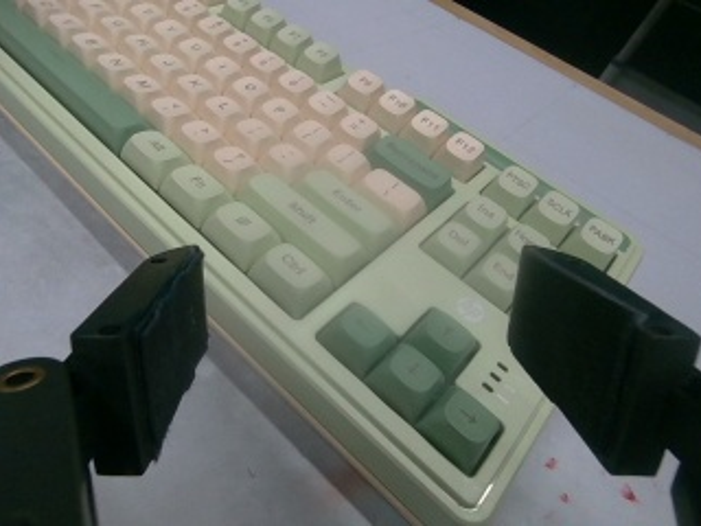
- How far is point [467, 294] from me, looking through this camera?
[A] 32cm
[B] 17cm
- B
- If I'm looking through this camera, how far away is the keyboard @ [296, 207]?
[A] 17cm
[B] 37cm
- A
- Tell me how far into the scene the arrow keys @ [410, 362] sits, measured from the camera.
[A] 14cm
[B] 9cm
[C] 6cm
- A
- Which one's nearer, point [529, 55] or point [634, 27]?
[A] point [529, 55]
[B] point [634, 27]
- A
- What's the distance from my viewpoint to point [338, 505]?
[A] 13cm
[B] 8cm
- A
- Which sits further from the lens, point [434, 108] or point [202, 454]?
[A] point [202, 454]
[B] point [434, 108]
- B
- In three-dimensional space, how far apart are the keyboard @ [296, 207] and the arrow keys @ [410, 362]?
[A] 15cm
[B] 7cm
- B
